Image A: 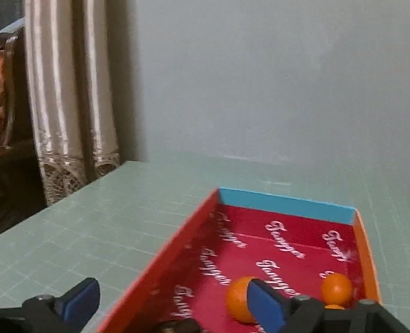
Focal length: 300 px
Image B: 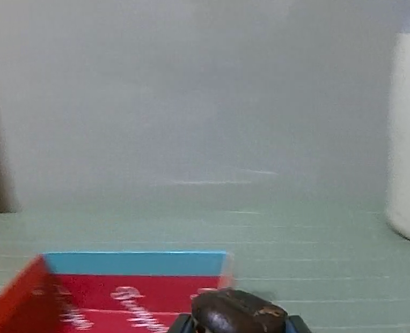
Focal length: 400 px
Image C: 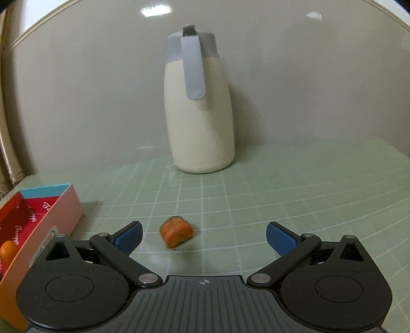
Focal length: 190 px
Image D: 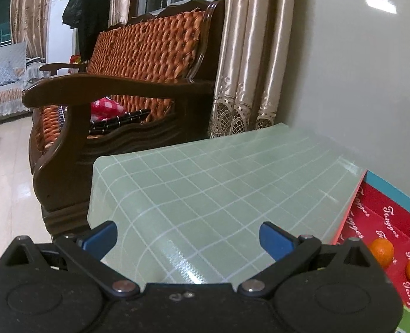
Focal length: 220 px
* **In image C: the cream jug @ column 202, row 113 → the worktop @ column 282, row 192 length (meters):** 0.177
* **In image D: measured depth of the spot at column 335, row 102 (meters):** 0.518
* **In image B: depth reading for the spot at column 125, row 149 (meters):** 0.565
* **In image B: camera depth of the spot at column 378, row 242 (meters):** 0.373
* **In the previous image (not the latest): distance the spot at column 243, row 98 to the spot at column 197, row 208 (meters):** 0.305
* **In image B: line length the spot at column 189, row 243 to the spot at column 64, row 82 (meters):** 0.313
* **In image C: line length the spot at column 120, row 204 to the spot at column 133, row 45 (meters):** 0.378
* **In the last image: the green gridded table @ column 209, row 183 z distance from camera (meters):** 0.292
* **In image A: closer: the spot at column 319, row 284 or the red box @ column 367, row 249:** red box @ column 367, row 249
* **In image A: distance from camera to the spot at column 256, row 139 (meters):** 0.581
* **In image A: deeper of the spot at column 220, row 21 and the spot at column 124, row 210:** spot at column 220, row 21
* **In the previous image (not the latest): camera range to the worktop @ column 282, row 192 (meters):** 0.276
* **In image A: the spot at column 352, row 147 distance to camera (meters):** 0.509
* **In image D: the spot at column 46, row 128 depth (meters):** 0.624
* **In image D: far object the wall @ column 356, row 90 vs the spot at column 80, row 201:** spot at column 80, row 201
